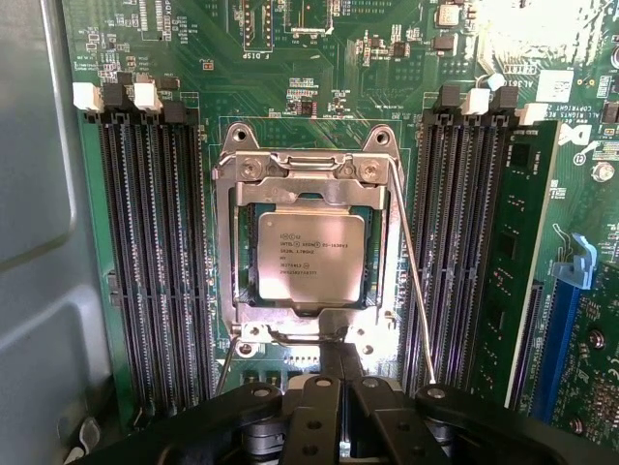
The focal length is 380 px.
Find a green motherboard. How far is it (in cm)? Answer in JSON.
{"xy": [320, 88], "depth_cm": 14.6}
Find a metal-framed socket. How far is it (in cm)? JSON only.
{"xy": [237, 243], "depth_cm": 16.1}
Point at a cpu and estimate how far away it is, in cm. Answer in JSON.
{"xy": [310, 257], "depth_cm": 15.9}
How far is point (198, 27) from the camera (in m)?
0.14
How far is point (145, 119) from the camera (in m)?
0.14
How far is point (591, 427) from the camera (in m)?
0.15
